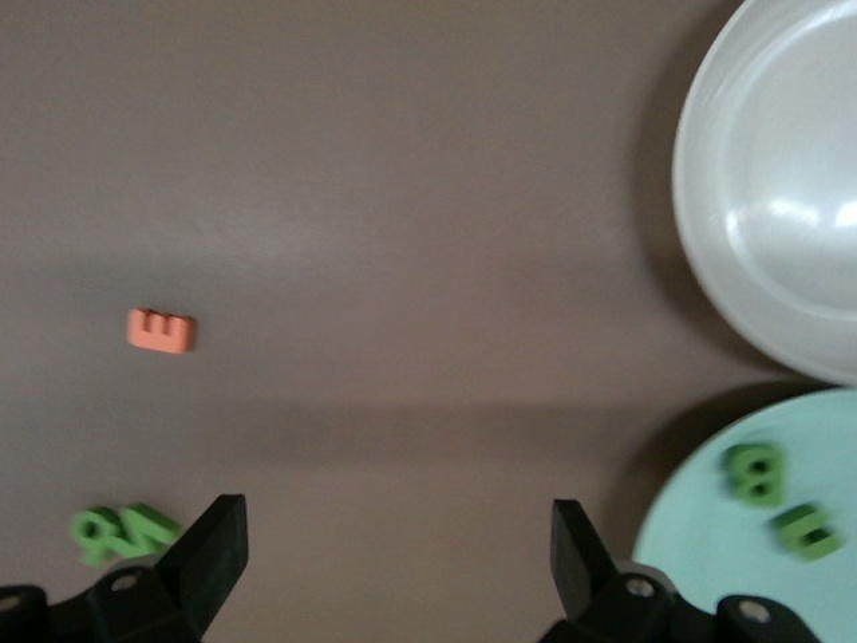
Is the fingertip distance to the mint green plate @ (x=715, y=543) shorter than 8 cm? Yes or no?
no
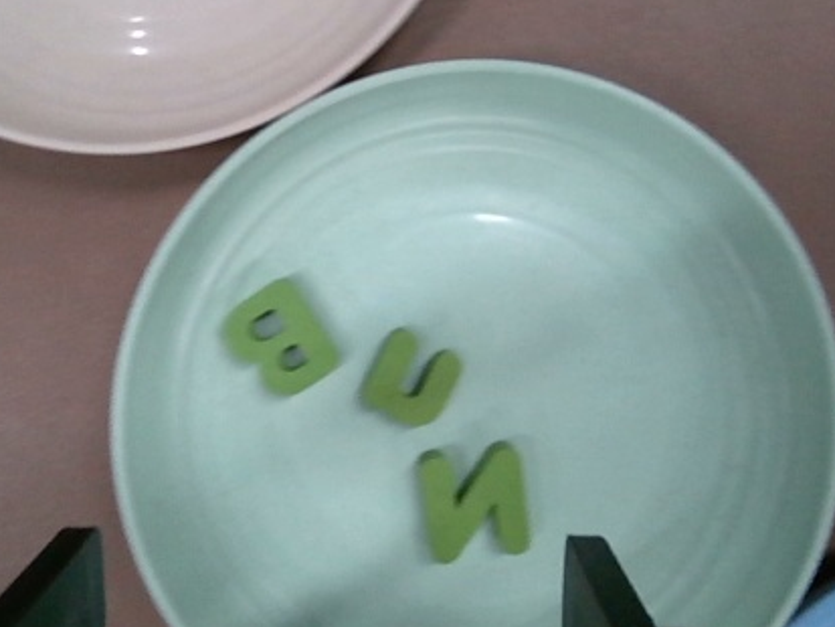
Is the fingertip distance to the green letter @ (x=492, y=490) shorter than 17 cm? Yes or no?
yes
